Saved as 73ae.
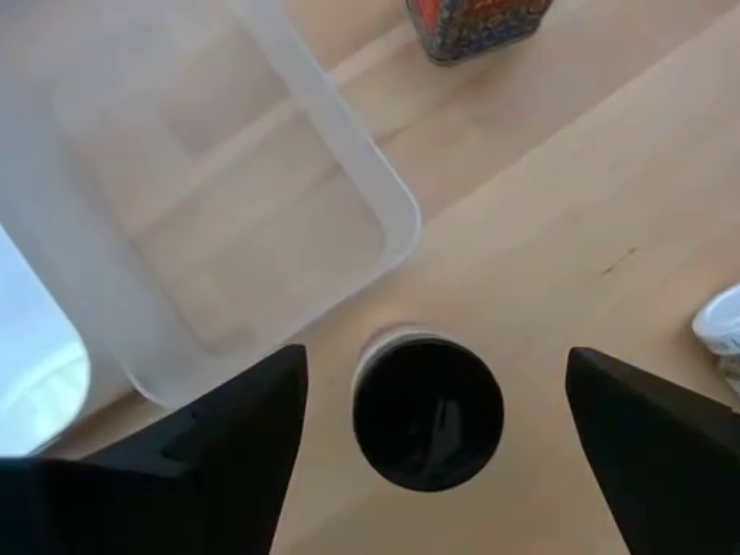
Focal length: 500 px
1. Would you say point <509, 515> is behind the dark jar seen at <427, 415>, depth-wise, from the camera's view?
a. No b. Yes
b
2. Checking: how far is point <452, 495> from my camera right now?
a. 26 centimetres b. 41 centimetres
a
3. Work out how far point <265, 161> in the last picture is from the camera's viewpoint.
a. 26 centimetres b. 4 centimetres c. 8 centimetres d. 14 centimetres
a
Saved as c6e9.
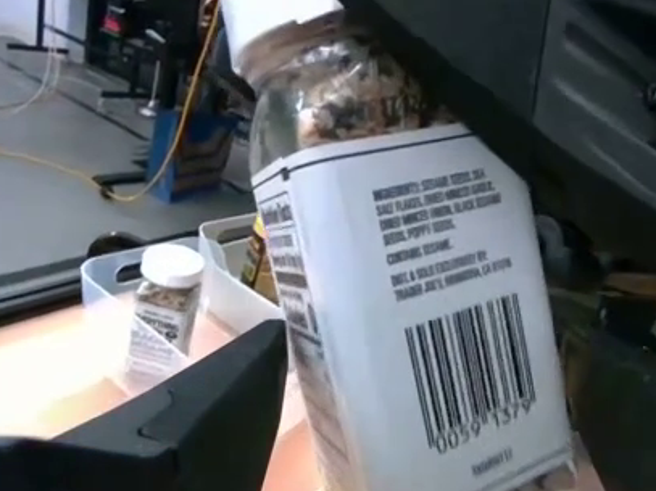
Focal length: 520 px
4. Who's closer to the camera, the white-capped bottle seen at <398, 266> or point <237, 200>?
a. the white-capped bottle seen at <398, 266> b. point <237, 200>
a
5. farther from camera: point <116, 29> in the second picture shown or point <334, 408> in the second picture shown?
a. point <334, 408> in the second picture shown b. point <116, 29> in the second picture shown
b
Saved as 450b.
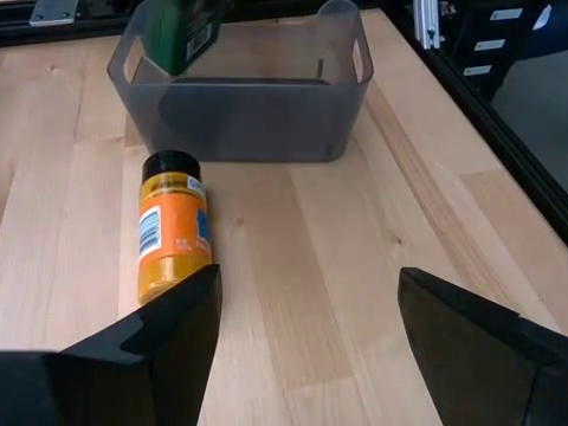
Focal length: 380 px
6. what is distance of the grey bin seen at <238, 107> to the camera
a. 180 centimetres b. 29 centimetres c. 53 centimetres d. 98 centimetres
b
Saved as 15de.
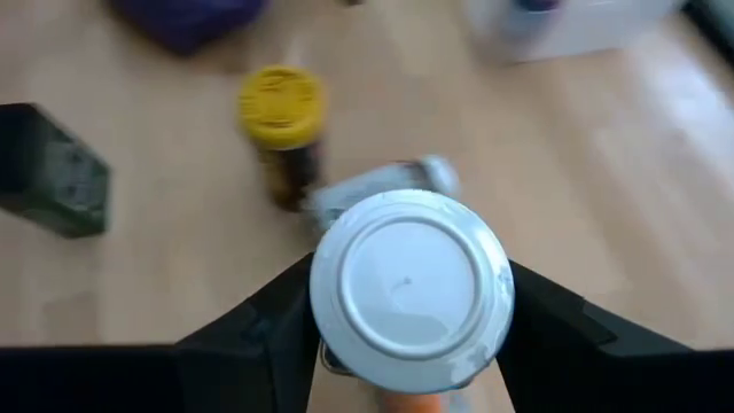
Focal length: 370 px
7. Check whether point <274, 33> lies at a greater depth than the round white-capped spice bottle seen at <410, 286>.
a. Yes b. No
a
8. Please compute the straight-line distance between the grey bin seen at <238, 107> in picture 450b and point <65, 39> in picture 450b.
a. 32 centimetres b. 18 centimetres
a
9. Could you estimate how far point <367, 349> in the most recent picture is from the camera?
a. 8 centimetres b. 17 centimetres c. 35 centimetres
a
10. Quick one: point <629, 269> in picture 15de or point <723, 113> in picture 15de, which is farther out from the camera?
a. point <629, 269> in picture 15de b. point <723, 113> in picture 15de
b
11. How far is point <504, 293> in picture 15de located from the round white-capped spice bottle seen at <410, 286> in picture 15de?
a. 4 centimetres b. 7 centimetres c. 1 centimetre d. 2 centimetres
d
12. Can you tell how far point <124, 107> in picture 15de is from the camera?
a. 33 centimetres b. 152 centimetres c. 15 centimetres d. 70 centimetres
a
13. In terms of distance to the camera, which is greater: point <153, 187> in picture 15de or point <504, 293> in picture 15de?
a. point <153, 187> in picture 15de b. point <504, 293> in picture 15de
a
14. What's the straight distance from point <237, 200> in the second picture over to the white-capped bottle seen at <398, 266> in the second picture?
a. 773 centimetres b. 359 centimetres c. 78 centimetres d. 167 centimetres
b
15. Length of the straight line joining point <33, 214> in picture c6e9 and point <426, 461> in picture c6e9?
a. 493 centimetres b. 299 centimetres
b
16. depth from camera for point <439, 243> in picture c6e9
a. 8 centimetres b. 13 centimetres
a
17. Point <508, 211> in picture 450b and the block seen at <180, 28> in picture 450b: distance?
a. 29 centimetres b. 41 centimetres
a
